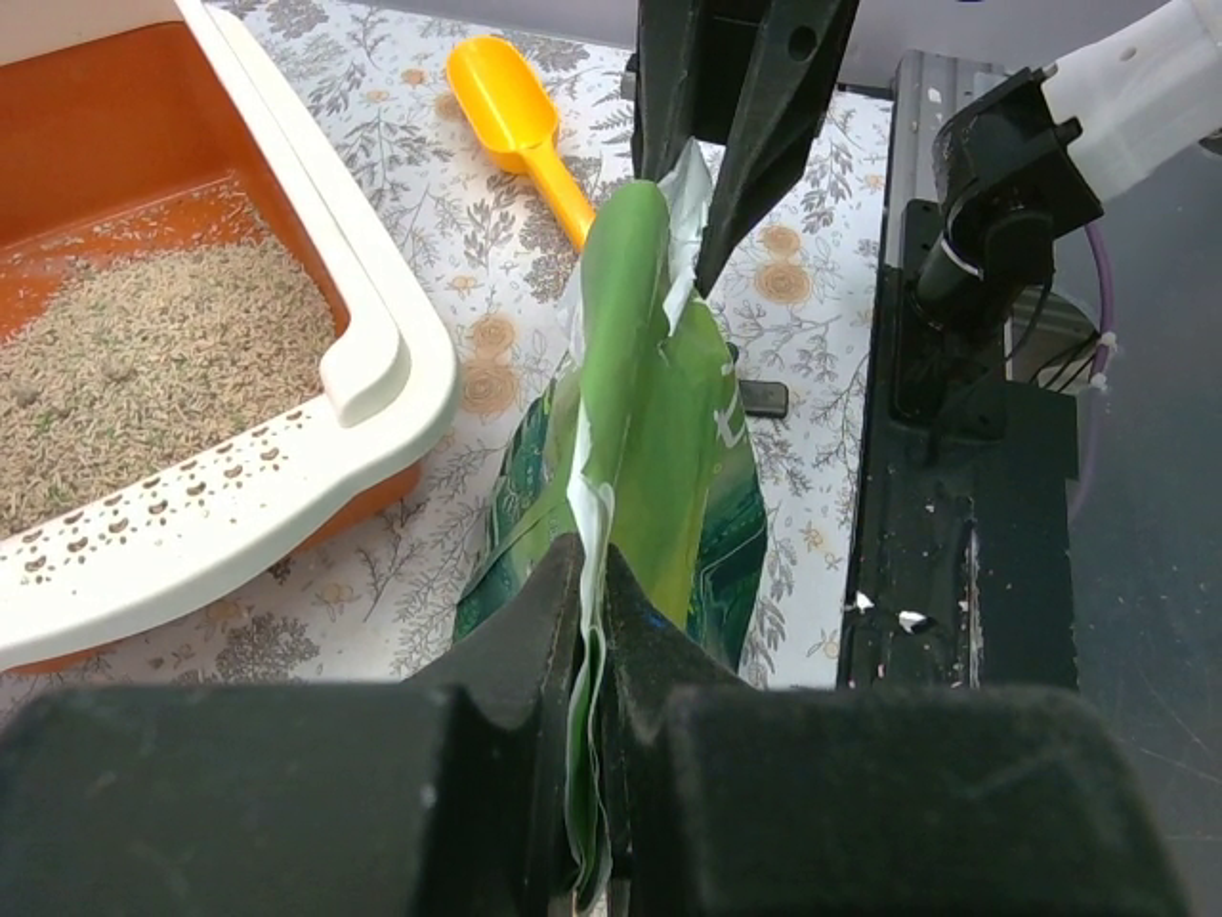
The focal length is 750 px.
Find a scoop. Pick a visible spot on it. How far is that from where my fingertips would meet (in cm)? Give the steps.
Where the fingertips would meet: at (589, 556), depth ~ 14.9 cm
Scoop: at (510, 113), depth ~ 53.7 cm
Forward = object depth - fingertip depth = 53.7 - 14.9 = 38.8 cm
Right of the fingertips ~ -6.0 cm
Down from the fingertips ~ -27.1 cm
Total distance = sqrt(forward**2 + right**2 + down**2) = sqrt(38.8**2 + (-6.0)**2 + (-27.1)**2) = 47.7 cm
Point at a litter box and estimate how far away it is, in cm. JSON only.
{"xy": [138, 104], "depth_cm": 48.3}
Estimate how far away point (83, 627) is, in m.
0.280
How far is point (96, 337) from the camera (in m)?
0.453
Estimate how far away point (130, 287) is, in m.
0.485
